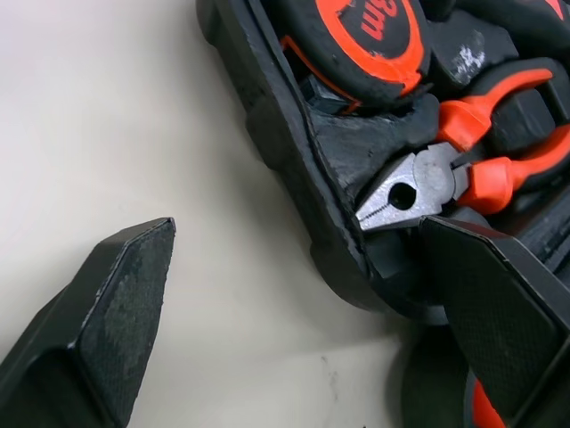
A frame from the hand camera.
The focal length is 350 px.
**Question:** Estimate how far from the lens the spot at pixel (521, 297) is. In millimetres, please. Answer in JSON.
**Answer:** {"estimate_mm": 63}

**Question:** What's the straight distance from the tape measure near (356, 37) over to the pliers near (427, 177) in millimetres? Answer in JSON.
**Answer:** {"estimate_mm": 48}

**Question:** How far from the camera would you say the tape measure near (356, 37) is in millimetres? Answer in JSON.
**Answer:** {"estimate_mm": 98}

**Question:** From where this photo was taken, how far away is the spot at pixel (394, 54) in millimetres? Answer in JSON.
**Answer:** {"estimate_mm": 104}

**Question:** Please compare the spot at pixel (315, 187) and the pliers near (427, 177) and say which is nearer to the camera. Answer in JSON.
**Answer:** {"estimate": "spot at pixel (315, 187)"}

